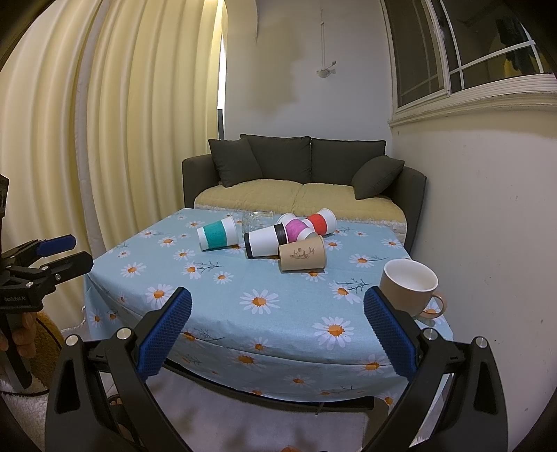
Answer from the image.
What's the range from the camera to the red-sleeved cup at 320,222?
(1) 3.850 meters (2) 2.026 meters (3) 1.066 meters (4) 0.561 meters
4
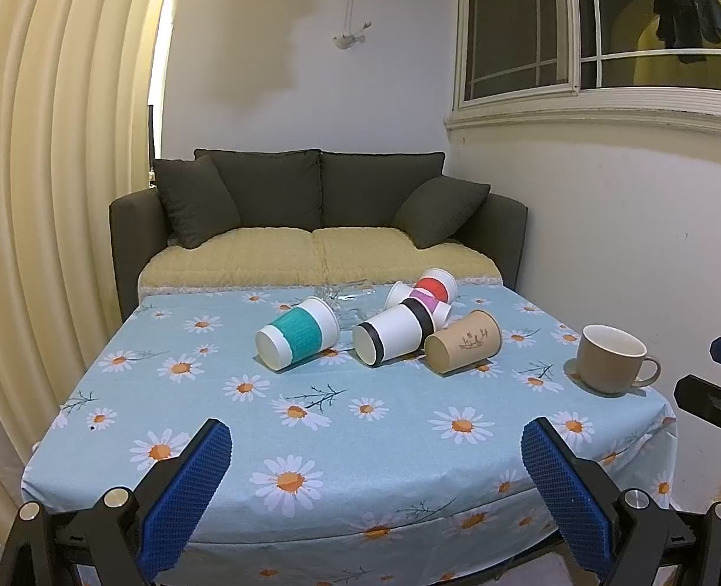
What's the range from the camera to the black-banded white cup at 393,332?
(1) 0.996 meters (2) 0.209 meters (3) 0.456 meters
3
